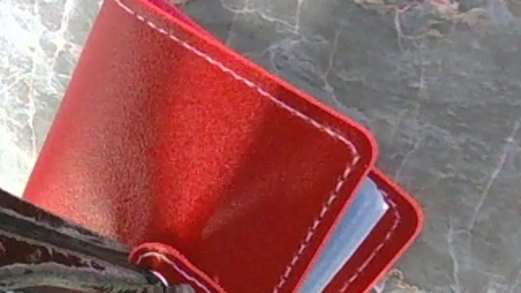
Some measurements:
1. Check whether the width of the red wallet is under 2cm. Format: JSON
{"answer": false}
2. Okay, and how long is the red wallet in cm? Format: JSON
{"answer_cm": 8.0}
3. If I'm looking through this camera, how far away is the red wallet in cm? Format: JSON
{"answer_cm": 14.5}
